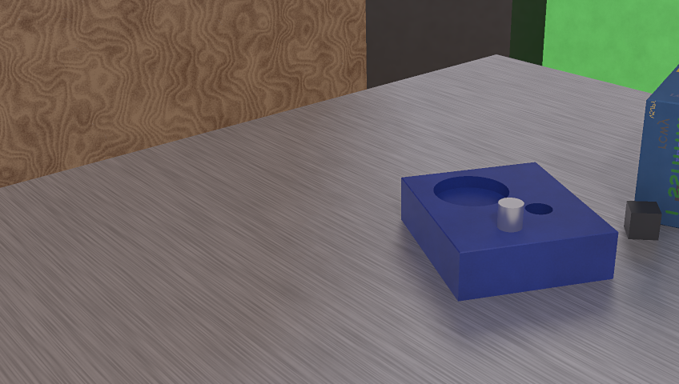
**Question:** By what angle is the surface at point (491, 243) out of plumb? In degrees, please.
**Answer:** 89

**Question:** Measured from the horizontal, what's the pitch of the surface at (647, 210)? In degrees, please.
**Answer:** 2

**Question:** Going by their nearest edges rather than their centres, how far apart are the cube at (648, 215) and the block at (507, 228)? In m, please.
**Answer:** 0.03

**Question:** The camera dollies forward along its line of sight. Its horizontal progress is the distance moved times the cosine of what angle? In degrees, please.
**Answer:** 24

